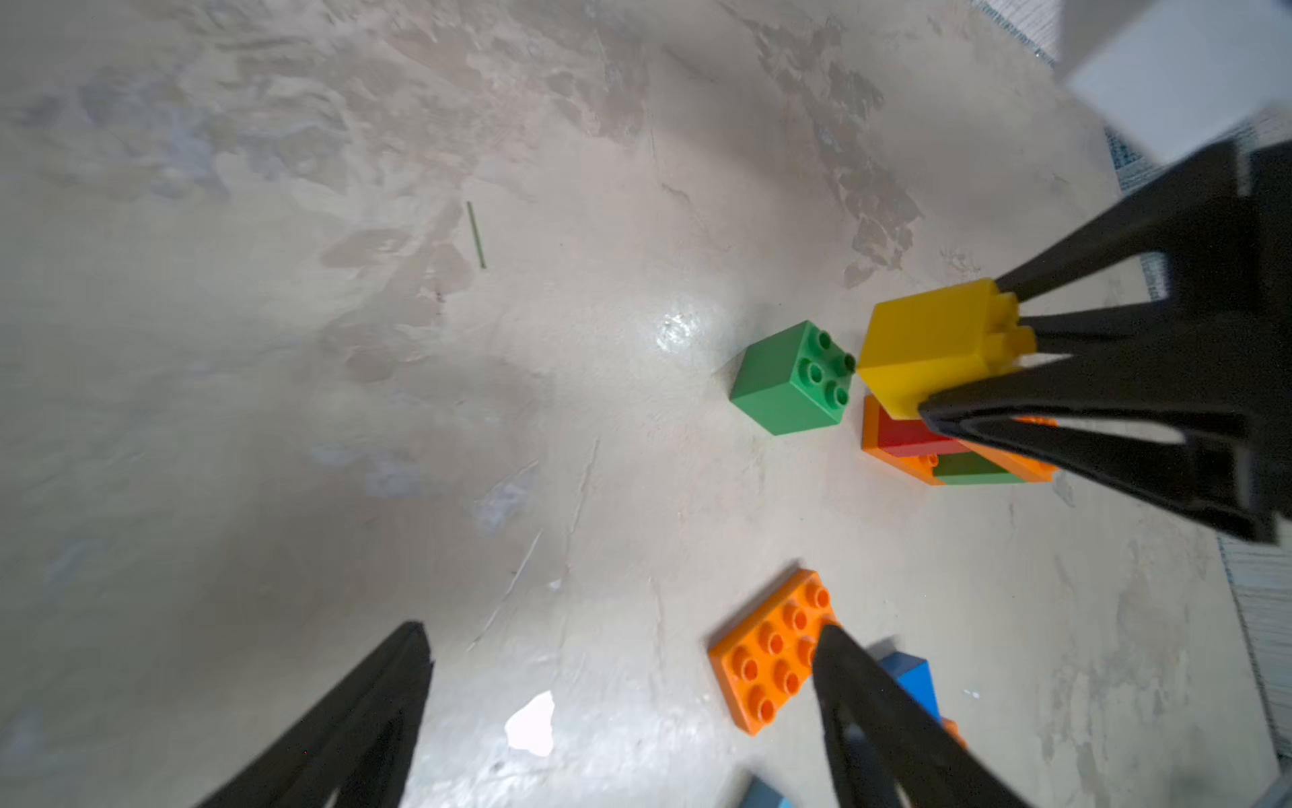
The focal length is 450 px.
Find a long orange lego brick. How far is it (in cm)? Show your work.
Pixel: (760, 660)
Edge pixels: (725, 699), (830, 606)
Size in pixels = √((830 - 725)² + (699 - 606)²) = 140 px
Actual size ≈ 6.2 cm
Depth = focal length × actual size / size in pixels = 450 × 6.2 / 140 = 19.9 cm
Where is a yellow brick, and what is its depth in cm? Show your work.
Pixel: (944, 338)
Edge pixels: (917, 295), (961, 384)
Size in pixels = √((961 - 917)² + (384 - 295)²) = 99 px
Actual size ≈ 3.4 cm
Depth = focal length × actual size / size in pixels = 450 × 3.4 / 99 = 15.5 cm
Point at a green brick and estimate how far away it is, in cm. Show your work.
Pixel: (796, 372)
Edge pixels: (776, 434), (815, 326)
Size in pixels = √((815 - 776)² + (434 - 326)²) = 115 px
Actual size ≈ 5.0 cm
Depth = focal length × actual size / size in pixels = 450 × 5.0 / 115 = 19.6 cm
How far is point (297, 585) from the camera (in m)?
0.13
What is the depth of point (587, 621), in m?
0.16
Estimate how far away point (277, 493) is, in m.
0.13
